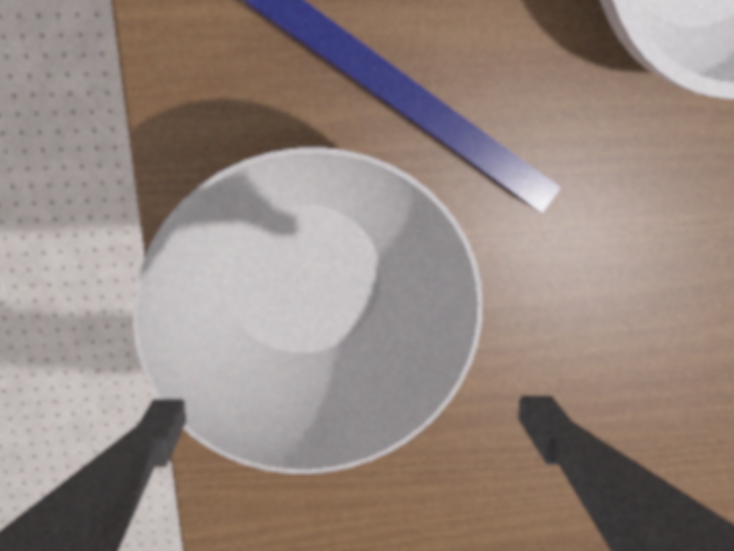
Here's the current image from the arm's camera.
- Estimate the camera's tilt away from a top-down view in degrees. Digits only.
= 21
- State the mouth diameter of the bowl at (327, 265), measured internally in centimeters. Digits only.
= 11.2
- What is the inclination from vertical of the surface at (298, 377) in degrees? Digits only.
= 39
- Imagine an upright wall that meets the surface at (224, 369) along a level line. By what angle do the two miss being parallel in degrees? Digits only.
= 34
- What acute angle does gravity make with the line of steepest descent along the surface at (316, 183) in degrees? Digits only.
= 36
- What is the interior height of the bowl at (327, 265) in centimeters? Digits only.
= 4.5
